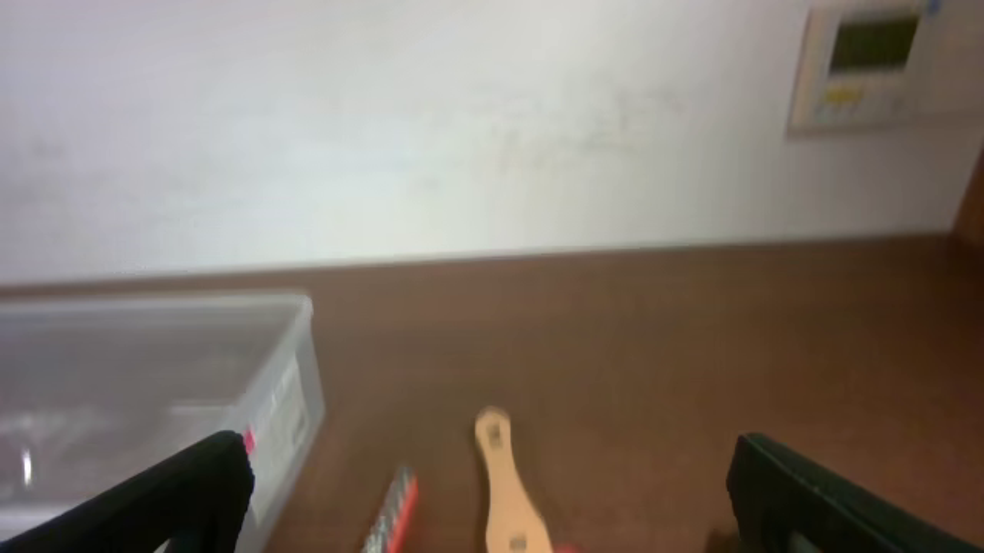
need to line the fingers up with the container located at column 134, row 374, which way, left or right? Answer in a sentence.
For the container, it's left.
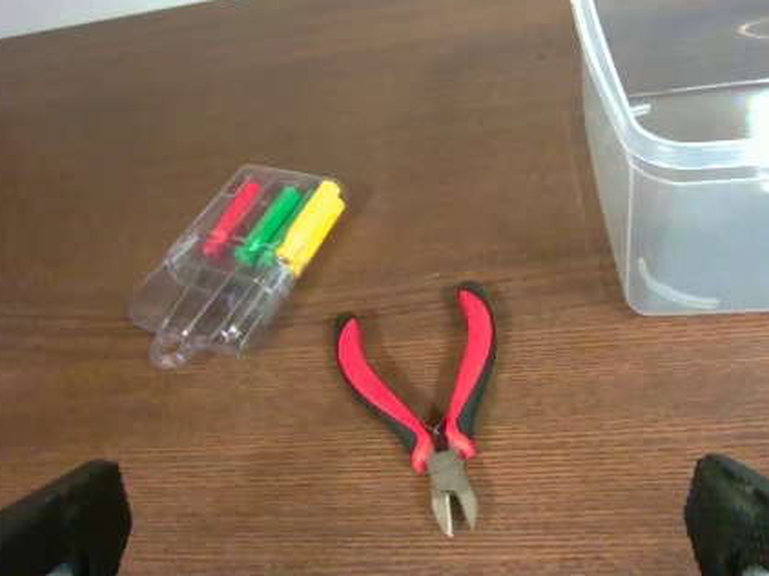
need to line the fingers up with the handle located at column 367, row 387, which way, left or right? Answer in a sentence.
For the handle located at column 367, row 387, it's left.
